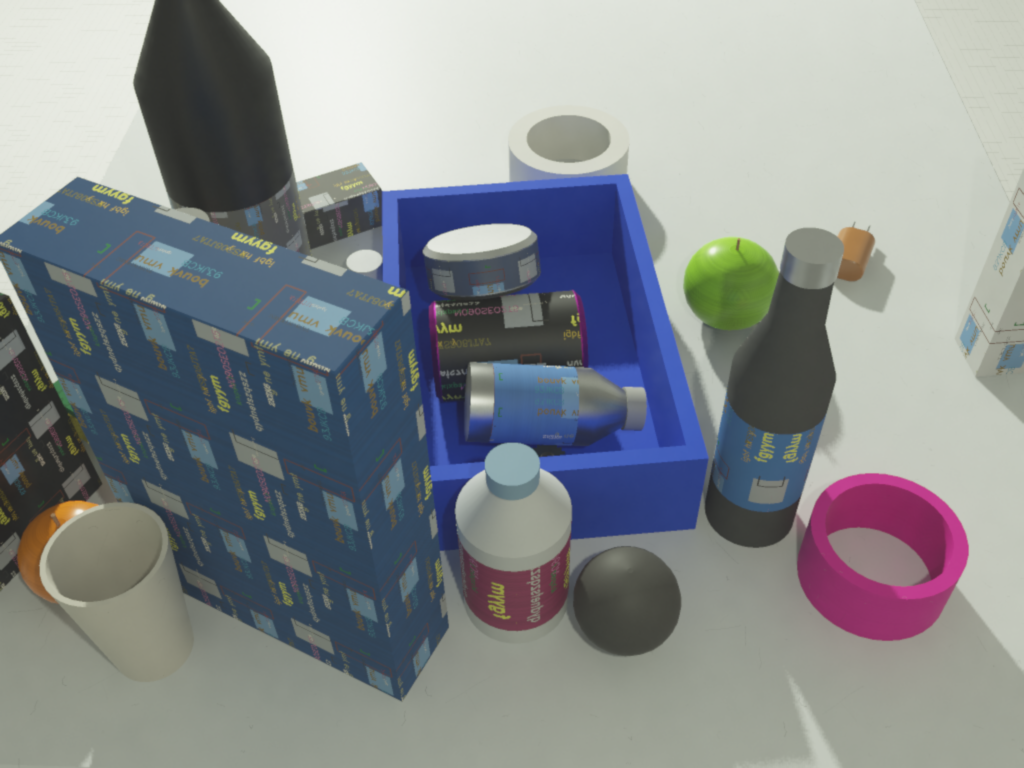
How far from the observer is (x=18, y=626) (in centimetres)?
65.9

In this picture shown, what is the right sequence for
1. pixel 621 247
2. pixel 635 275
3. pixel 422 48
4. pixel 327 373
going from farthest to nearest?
pixel 422 48 > pixel 621 247 > pixel 635 275 > pixel 327 373

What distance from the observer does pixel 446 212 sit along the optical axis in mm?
848

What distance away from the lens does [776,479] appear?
2.086ft

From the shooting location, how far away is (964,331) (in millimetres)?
801

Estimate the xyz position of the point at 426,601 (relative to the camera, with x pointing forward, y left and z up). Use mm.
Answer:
(598, 49, -125)

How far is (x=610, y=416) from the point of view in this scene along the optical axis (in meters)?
0.70

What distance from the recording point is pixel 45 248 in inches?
18.53

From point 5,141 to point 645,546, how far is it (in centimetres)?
203.1

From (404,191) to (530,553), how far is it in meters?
0.38

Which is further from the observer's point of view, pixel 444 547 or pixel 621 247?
pixel 621 247

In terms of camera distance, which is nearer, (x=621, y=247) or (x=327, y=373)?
(x=327, y=373)

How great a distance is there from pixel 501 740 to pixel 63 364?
0.32 metres

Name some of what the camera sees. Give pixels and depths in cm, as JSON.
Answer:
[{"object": "charger", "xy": [855, 252], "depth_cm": 86.0}, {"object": "bottle", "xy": [547, 405], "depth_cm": 68.7}]

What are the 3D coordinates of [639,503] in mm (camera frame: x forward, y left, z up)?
(673, -82, -77)

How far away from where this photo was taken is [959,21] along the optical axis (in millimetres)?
2506

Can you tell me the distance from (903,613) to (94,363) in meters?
0.47

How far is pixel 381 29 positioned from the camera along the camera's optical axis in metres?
1.17
